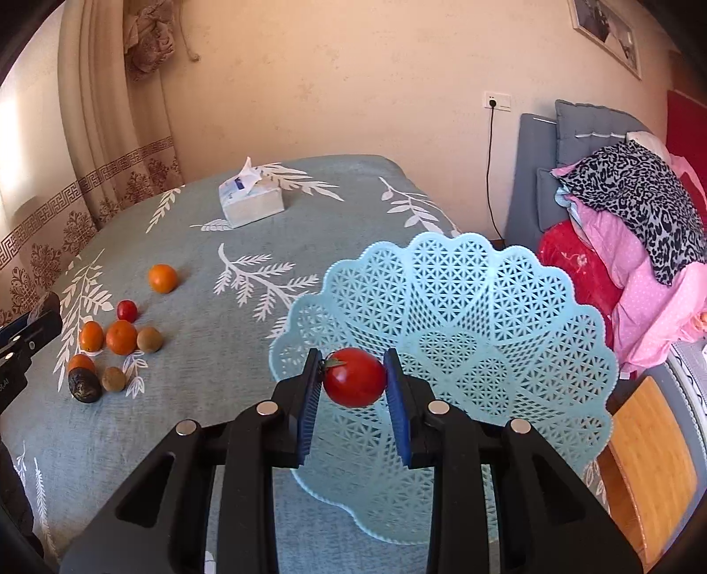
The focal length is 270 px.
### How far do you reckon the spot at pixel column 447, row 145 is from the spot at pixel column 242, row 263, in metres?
Approximately 1.207 m.

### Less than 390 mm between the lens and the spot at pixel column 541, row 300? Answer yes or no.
Yes.

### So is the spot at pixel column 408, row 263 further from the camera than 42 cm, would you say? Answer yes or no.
No.

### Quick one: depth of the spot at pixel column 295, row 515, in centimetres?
Approximately 11.7 cm.

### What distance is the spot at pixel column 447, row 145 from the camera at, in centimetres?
Approximately 112.2 cm.

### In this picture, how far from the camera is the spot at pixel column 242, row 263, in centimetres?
Approximately 31.7 cm.

